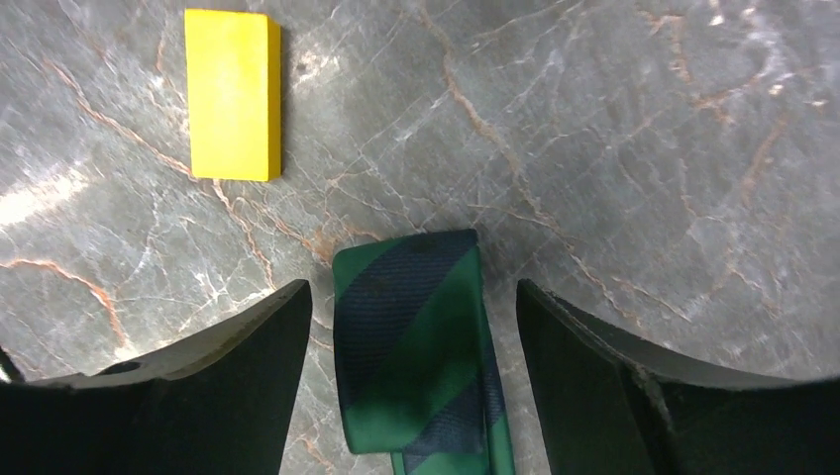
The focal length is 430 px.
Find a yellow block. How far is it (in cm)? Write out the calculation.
Pixel: (232, 39)
Endpoints: (188, 95), (279, 95)
Span in pixels = 279 − 188 = 91 px
Physical span ≈ 2.7 cm
Distance = focal length × physical span / span in pixels = 430 × 2.7 / 91 = 12.8 cm
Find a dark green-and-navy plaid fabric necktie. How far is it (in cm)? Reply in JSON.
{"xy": [421, 400], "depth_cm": 11.5}
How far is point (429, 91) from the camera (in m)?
0.143
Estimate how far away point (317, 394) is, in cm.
17.2
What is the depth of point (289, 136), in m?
0.147
